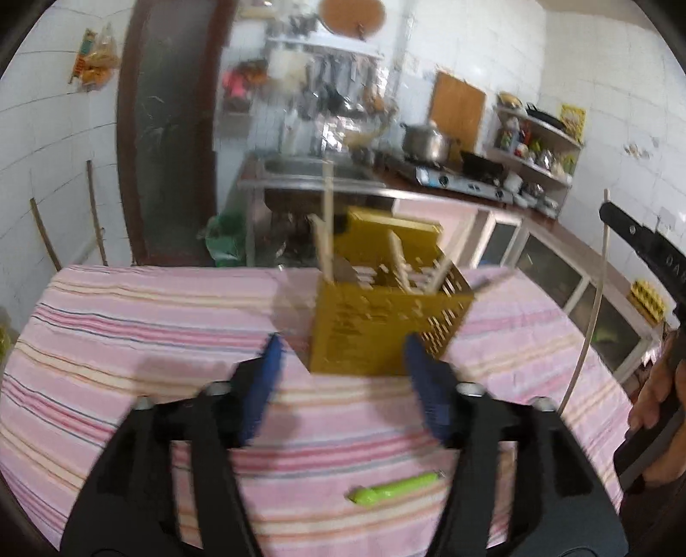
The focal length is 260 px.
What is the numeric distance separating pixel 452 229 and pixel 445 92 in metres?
0.893

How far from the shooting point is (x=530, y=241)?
4.157 ft

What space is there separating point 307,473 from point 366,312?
160mm

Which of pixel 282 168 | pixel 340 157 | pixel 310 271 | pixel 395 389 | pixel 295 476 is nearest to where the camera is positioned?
pixel 295 476

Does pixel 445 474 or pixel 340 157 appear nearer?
pixel 445 474

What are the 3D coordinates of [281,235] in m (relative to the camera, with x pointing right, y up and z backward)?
(-0.332, 0.205, -1.404)

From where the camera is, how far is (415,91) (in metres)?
1.242

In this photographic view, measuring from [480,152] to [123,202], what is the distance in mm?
2408

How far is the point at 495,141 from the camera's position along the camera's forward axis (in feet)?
4.970

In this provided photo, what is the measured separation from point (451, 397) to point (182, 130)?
1559 mm

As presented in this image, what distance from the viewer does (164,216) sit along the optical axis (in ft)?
4.331

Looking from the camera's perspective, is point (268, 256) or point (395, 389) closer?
point (395, 389)

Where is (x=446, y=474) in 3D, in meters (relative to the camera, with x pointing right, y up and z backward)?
(0.103, -0.200, -0.191)

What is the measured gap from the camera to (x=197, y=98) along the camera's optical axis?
99.6 centimetres

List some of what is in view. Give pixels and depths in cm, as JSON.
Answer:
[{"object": "caddy", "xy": [377, 326], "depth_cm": 24.2}]

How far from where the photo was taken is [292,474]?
18.2cm

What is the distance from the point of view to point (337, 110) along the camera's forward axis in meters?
1.120

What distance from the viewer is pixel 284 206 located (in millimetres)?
1008
